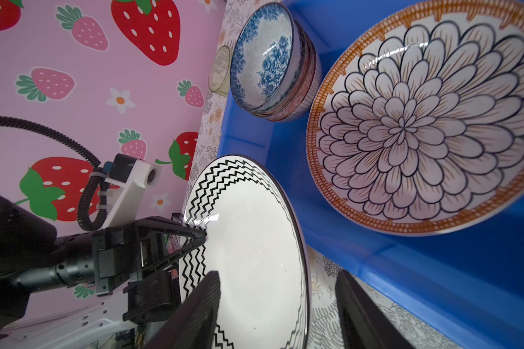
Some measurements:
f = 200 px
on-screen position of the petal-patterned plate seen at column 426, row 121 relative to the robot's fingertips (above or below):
above
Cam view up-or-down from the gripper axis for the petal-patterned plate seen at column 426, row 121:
up
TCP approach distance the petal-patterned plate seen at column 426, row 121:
0.127 m
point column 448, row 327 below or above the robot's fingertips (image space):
below
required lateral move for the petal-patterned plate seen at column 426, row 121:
right
